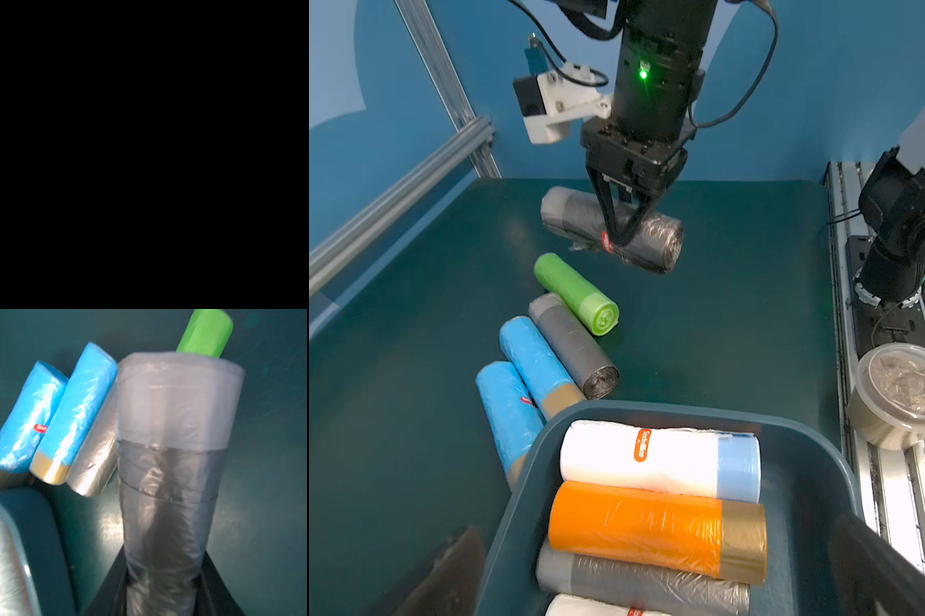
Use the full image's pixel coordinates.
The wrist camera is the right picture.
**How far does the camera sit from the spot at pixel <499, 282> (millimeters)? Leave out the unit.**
537

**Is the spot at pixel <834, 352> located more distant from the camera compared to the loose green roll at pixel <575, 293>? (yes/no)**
No

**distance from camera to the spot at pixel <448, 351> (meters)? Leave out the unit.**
0.462

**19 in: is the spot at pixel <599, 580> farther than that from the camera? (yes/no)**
No

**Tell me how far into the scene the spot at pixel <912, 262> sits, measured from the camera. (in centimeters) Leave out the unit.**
32.6

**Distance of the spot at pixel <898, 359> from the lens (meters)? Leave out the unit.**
0.280

